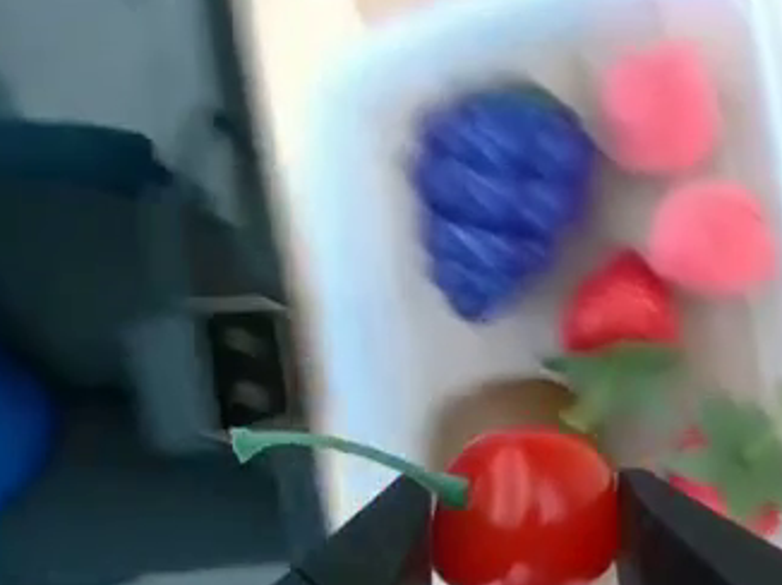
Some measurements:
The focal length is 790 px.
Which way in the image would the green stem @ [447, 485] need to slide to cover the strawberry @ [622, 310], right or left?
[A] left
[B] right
B
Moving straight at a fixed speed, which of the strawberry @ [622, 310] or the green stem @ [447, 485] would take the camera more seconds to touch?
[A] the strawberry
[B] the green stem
A
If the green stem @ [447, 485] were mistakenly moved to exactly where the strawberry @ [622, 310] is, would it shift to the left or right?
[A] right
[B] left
A
